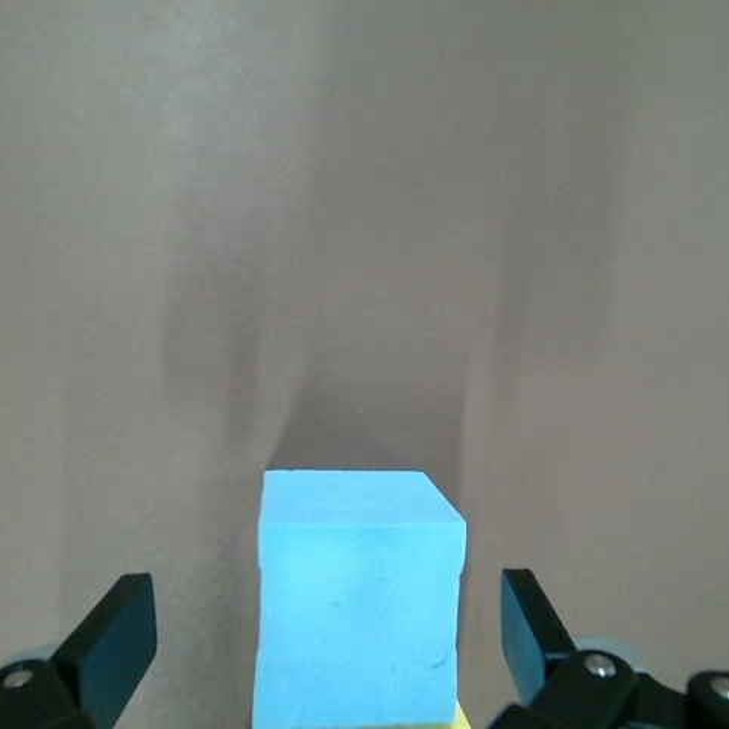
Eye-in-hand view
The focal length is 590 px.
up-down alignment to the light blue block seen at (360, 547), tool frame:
1.1 centimeters up.
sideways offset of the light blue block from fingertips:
0.9 centimeters right.
